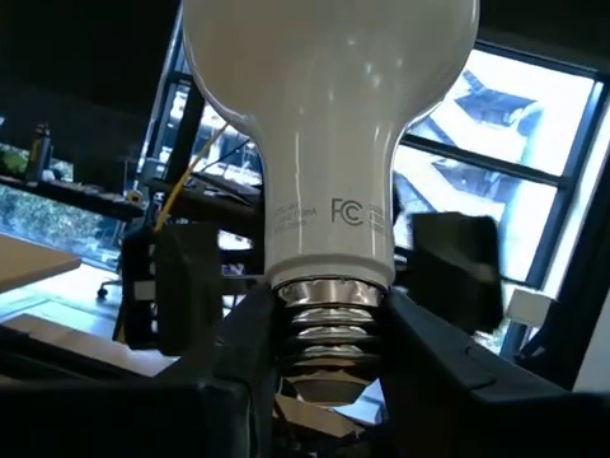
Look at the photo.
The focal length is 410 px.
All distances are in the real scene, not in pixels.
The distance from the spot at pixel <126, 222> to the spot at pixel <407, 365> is 2055 millimetres.
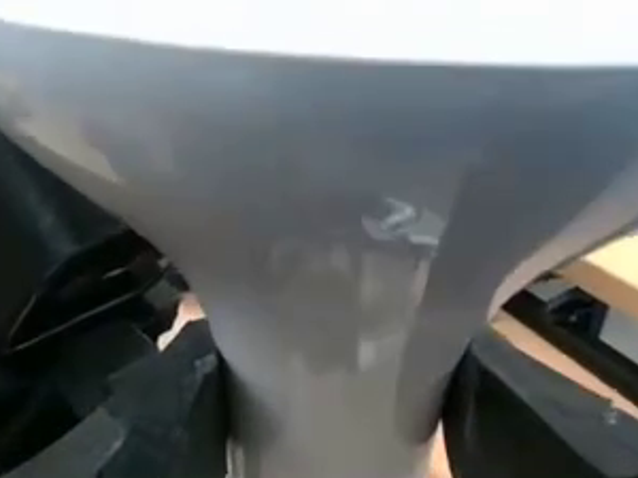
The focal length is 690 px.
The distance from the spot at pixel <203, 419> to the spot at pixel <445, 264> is 35 millimetres.
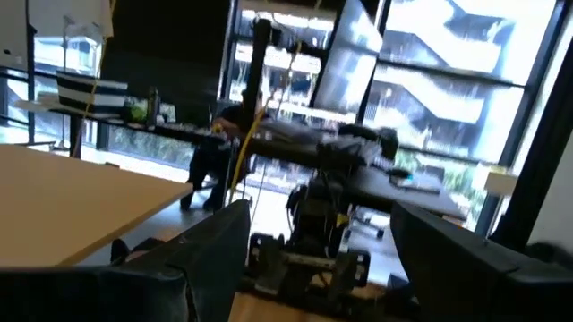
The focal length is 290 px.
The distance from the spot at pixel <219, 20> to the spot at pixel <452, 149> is 2769 millimetres.
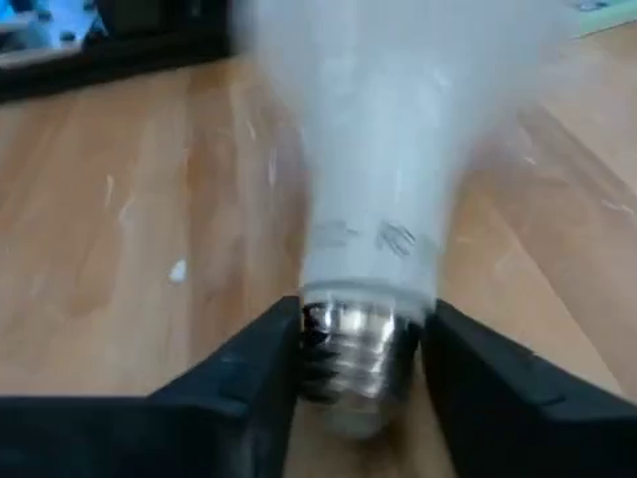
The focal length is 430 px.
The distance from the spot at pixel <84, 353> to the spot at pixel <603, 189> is 170 millimetres.
